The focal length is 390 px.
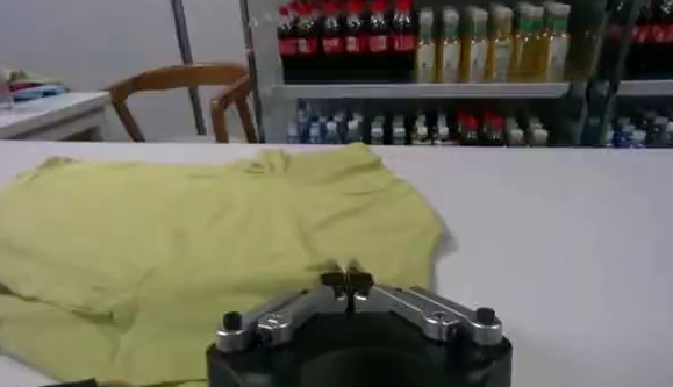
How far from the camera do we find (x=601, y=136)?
1.046 meters

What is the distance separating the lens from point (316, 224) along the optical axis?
13.83 inches

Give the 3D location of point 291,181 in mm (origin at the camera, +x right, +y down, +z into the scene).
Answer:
(-51, -13, 436)

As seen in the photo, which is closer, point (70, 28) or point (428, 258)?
point (428, 258)

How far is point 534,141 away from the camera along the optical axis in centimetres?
117.6

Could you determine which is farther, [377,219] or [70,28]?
[70,28]

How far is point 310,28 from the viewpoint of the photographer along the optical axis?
3.913ft

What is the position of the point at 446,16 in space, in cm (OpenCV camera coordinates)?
(31.8, -50.8, 110.8)

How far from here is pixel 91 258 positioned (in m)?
0.325

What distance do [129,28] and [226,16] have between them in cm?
54.3

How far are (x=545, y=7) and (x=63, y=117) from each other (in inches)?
50.40

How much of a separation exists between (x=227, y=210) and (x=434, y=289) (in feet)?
0.720

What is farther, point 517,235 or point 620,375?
point 517,235

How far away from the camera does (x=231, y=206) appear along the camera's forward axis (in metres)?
0.393

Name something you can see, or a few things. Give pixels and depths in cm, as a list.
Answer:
- T-shirt (171, 226): 36.6 cm

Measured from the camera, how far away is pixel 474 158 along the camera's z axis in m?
0.472

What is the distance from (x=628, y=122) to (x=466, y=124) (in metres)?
0.501

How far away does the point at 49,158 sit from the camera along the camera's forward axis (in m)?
0.532
